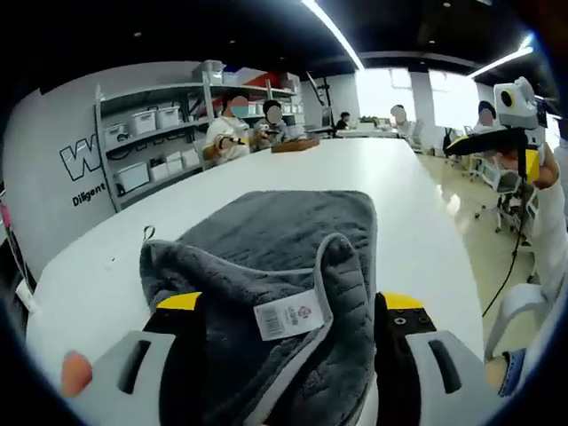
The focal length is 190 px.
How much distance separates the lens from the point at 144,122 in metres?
1.391

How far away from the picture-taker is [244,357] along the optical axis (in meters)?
0.114

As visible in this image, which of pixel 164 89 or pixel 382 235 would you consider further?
pixel 164 89

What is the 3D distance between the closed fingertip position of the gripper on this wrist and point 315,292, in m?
0.025

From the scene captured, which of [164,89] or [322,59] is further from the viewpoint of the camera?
[322,59]

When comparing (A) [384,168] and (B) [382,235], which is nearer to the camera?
(B) [382,235]

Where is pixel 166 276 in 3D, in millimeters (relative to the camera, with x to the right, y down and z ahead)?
(-149, 78, 186)

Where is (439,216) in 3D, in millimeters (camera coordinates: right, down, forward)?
(273, 7, 256)

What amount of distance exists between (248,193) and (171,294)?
0.365 metres

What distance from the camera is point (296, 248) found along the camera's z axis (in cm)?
24.8

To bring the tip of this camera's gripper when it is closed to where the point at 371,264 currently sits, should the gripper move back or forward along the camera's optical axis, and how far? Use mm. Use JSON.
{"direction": "forward", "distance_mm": 71}

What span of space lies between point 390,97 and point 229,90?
4.644m

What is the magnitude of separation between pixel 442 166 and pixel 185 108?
546.0cm

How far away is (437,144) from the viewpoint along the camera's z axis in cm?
398.7

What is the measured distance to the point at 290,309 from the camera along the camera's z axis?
126mm

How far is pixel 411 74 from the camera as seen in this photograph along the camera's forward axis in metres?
3.538

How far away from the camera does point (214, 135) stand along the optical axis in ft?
4.403

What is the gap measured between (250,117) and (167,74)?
5.661ft

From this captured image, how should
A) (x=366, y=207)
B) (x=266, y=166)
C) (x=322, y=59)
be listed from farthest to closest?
1. (x=322, y=59)
2. (x=266, y=166)
3. (x=366, y=207)

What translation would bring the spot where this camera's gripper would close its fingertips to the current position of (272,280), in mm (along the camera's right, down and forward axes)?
(-14, 22, 68)

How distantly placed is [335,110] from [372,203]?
20.350 ft

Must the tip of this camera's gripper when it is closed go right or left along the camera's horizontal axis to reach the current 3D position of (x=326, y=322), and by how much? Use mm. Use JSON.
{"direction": "right", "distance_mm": 29}

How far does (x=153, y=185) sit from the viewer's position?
5.824 ft

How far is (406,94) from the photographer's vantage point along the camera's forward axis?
392.4 centimetres

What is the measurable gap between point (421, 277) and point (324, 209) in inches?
8.24

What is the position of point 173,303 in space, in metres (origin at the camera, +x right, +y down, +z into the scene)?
(-0.064, 0.050, 0.082)

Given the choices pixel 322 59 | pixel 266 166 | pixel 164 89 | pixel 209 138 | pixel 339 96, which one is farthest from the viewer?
pixel 339 96
